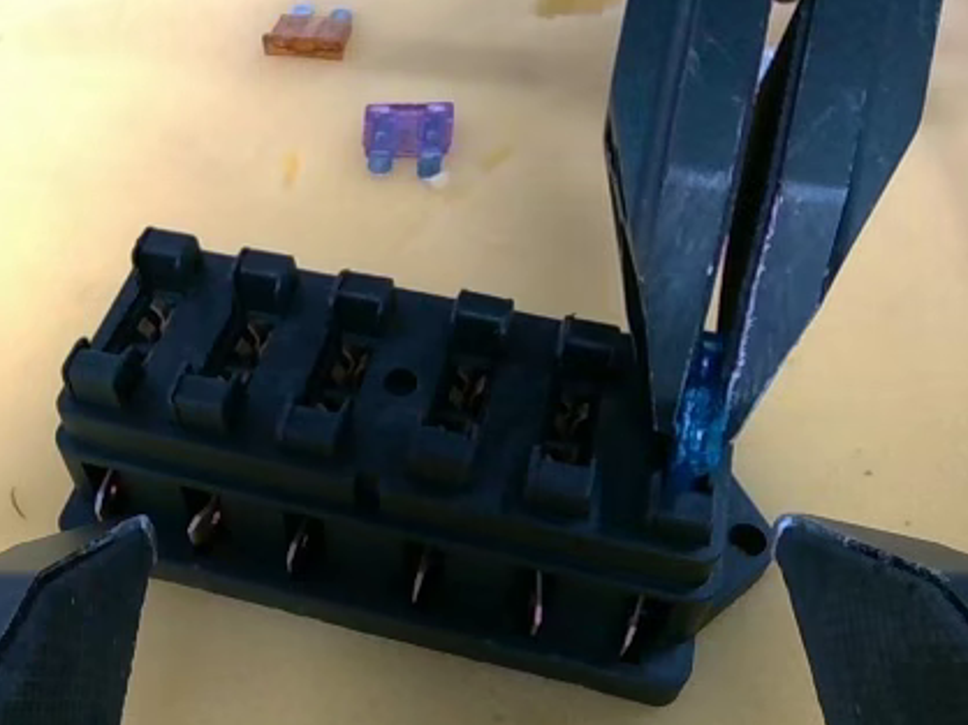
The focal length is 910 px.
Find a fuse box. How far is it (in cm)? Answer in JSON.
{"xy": [394, 464], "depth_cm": 12.3}
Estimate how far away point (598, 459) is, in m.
0.120
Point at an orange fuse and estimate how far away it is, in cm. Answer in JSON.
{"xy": [304, 31], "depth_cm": 22.7}
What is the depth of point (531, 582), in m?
0.127
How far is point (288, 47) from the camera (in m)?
0.226
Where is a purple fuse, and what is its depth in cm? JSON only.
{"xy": [413, 137], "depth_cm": 19.7}
